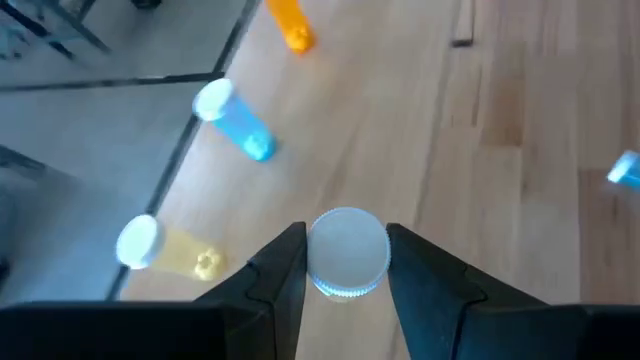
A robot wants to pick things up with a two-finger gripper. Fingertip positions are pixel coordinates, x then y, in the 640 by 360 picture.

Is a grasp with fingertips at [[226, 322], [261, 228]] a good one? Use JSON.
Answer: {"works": false, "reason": "misses"}

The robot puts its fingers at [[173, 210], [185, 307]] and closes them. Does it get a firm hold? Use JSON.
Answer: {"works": true}

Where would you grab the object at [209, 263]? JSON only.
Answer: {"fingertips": [[160, 295], [196, 215]]}

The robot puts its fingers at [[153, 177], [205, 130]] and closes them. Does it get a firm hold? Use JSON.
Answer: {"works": false, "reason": "misses"}

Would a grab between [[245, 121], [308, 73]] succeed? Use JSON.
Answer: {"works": false, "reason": "finger_hits_object"}

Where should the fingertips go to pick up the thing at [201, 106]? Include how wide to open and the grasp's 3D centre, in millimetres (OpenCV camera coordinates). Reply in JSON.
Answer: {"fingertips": [[213, 150], [266, 98]], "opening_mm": 50, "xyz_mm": [-55, -39, 219]}

